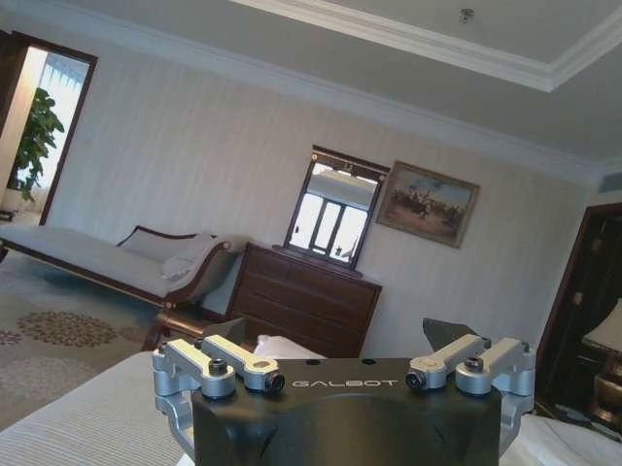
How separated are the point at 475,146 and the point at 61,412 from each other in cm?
349.3

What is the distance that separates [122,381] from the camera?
128.7 centimetres

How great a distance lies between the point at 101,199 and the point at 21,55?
5.365 ft

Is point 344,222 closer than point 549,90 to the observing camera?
No

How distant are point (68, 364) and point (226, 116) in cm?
245.5

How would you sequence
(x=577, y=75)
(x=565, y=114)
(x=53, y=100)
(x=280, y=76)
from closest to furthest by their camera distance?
1. (x=577, y=75)
2. (x=565, y=114)
3. (x=280, y=76)
4. (x=53, y=100)

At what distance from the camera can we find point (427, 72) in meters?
2.745

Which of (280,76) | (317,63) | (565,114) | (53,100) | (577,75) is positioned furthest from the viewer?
(53,100)

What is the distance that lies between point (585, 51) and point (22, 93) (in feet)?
16.052

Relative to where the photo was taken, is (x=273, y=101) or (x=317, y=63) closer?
(x=317, y=63)

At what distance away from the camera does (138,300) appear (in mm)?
3396

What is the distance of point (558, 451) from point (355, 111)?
2.961 meters

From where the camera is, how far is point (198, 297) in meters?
3.208

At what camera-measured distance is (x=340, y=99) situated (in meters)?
3.535

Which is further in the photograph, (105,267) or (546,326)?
(546,326)

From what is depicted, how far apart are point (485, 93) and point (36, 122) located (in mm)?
4605

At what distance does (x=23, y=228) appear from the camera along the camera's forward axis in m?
3.054

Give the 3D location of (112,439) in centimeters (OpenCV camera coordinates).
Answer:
(-52.3, 53.0, 99.4)

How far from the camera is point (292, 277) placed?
3093 millimetres

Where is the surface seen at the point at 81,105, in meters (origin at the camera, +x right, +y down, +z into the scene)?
(-2.253, -1.292, 3.711)

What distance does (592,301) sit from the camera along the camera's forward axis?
3.112m

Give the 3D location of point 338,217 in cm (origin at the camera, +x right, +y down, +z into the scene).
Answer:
(24.5, -17.9, 351.4)

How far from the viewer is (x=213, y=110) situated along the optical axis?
362.1cm
